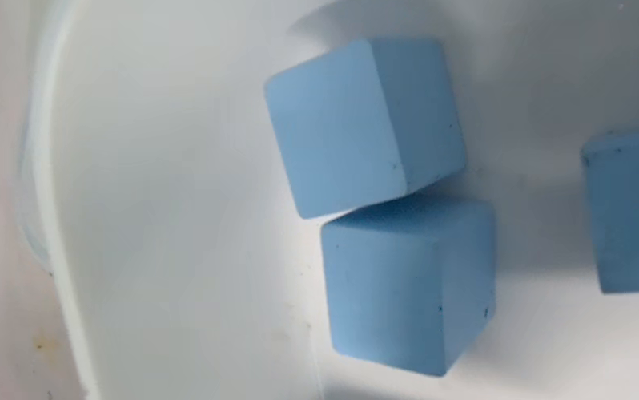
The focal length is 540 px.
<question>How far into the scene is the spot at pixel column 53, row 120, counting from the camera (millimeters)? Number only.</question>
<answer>110</answer>
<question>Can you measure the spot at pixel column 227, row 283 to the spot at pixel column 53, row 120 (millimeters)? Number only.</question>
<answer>55</answer>
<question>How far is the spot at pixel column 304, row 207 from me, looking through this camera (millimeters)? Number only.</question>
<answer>122</answer>
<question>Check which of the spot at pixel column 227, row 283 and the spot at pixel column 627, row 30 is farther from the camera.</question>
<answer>spot at pixel column 227, row 283</answer>
